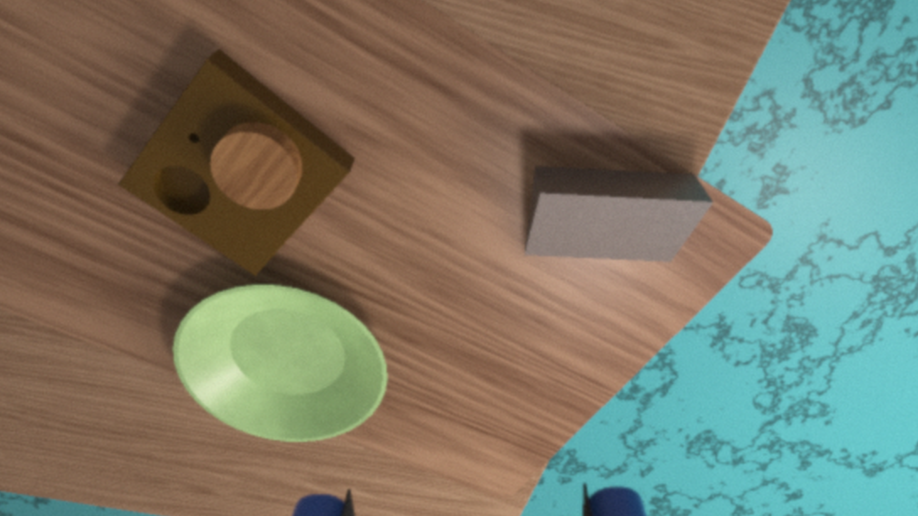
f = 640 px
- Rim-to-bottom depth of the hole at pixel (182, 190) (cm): 1
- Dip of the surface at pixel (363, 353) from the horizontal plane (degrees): 32
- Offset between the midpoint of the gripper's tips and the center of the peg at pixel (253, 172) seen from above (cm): 11
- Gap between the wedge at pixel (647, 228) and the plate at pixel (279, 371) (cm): 11
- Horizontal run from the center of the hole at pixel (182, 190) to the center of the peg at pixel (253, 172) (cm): 5
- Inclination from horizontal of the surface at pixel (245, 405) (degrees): 32
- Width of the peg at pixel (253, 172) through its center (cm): 4
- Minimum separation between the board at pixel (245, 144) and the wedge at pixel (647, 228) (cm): 10
